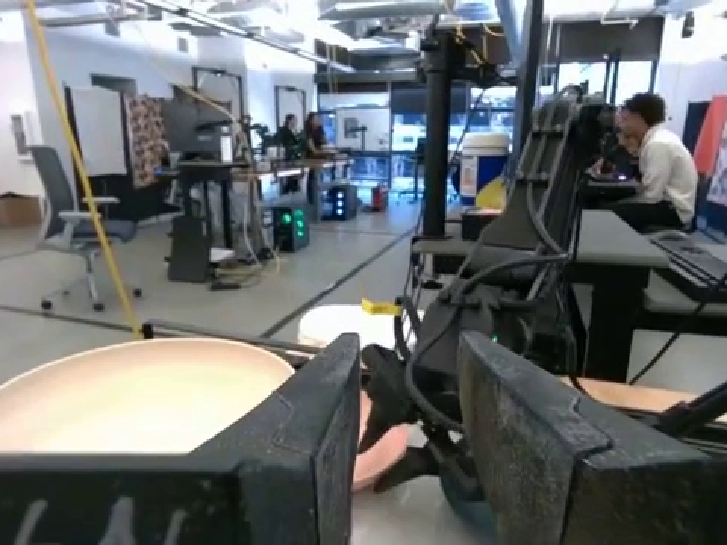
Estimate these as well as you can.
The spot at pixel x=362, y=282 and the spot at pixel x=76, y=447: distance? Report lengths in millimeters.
3289
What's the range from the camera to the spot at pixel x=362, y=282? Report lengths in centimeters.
372.6
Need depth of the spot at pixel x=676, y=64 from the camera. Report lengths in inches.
191.6
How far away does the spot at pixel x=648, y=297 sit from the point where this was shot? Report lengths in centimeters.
86.2
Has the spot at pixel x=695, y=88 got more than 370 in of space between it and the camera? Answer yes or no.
no
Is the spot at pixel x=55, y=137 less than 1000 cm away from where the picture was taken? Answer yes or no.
yes
